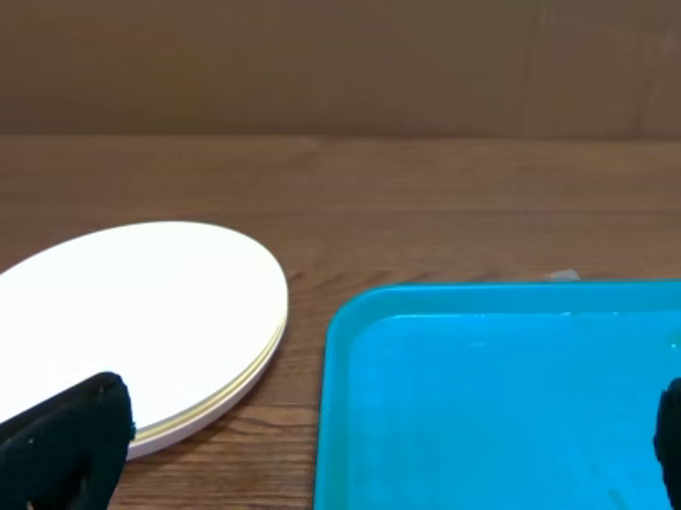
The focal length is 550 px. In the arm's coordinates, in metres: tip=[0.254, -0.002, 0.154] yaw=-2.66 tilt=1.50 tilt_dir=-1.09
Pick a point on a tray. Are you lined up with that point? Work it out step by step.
Tray: at (529, 393)
Spot straight below the gripper: below the picture
Gap right in the picture ≈ 0.082 m
Gap up in the picture ≈ 0.148 m
Picture right, in the arm's axes = (cos(yaw), sin(yaw)) = (cos(-2.66), sin(-2.66)) = (-0.886, -0.463)
Picture up, in the arm's axes = (-sin(yaw), cos(yaw)) = (0.463, -0.886)
Move = gap right × picture right + gap up × picture up = 0.082 × (-0.886, -0.463) + 0.148 × (0.463, -0.886) = (-0.004, -0.169) m
New position = tip + move = (0.254, -0.002) + (-0.004, -0.169) = (0.250, -0.171) m
Distance to move = √((-0.004)² + (-0.169)²) = 0.169 m
Lined up (within 0.02 m)? 0.169 ≥ 0.02, so no
